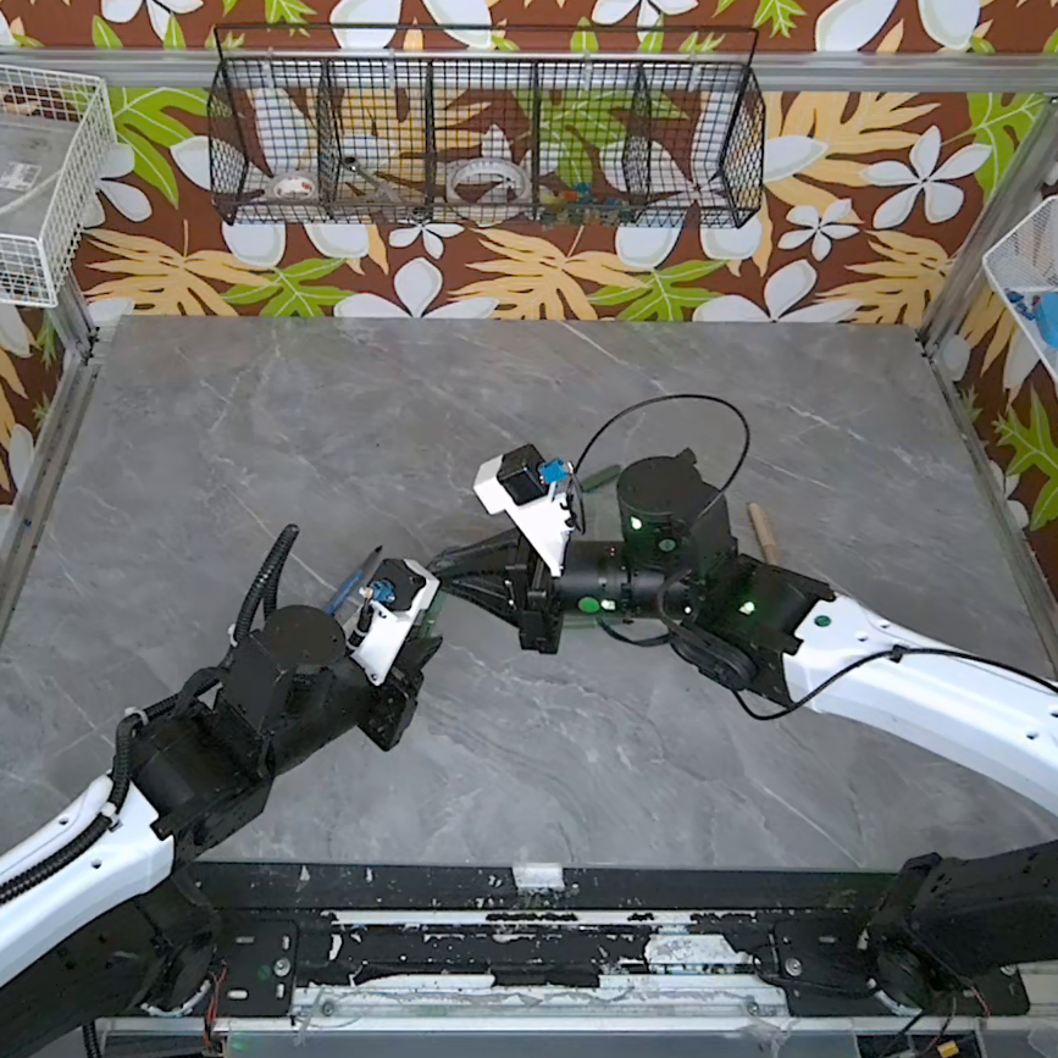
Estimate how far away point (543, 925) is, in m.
0.785
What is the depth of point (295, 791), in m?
0.857
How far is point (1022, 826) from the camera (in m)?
0.833
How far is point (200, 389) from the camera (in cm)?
117.3
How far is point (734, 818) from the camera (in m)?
0.837
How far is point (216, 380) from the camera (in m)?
1.188
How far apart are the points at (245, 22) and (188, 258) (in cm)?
34.8
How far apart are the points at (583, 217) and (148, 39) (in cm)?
49.5
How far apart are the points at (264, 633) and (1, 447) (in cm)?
66.1
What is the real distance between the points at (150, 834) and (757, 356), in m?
0.980
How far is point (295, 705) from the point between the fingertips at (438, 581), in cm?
16.3
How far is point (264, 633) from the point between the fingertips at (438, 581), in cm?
16.9
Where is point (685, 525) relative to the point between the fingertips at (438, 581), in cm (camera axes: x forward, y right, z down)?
-13.9, 16.2, -6.1
